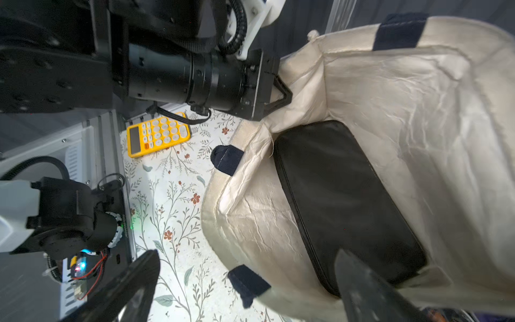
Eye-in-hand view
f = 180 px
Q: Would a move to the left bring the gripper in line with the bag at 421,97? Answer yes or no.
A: no
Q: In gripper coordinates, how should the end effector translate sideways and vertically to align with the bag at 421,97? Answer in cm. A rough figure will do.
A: right 23 cm; up 5 cm
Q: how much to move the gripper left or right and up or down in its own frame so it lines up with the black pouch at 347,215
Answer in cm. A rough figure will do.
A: right 17 cm; down 14 cm
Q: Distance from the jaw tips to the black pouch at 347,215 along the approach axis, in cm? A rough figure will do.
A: 18 cm
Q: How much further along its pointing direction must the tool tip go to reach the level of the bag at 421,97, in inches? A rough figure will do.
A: 8 in
